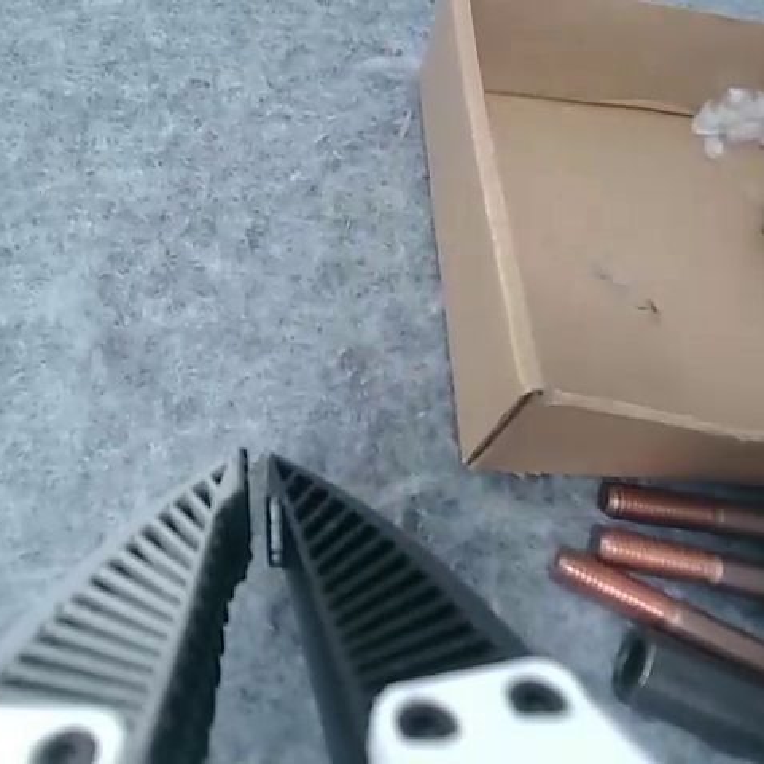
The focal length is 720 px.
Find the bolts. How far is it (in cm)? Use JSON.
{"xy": [715, 516], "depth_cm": 18.9}
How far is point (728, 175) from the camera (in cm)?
26.0
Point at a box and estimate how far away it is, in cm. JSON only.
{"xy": [588, 304], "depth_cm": 22.4}
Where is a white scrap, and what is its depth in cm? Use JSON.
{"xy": [739, 116], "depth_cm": 26.3}
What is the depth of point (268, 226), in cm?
22.8
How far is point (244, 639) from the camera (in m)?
0.17
